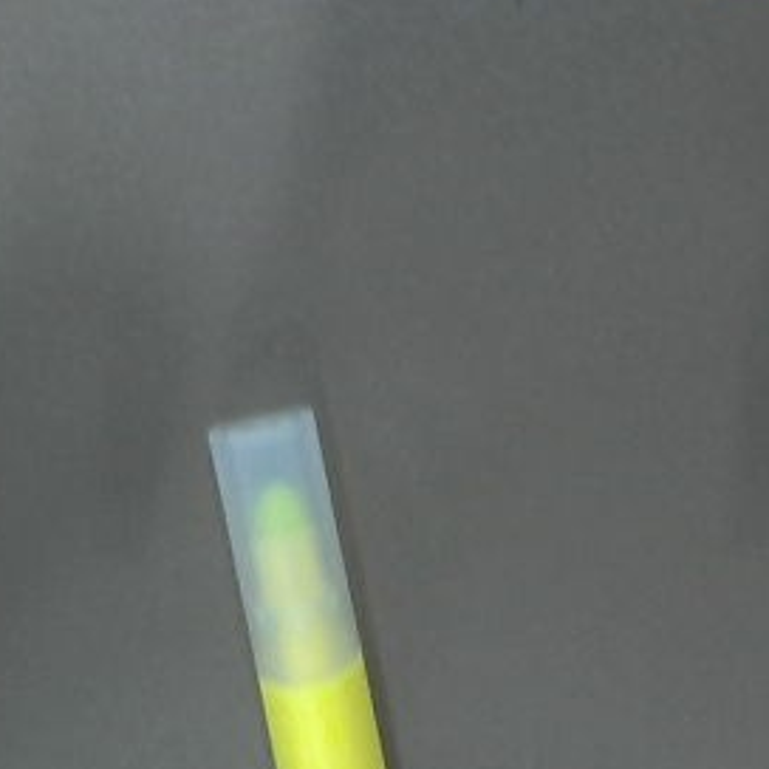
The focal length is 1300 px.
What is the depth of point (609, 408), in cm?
19.8
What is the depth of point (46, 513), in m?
0.198
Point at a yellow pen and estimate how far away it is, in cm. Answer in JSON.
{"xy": [267, 456], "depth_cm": 19.2}
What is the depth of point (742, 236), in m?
0.198
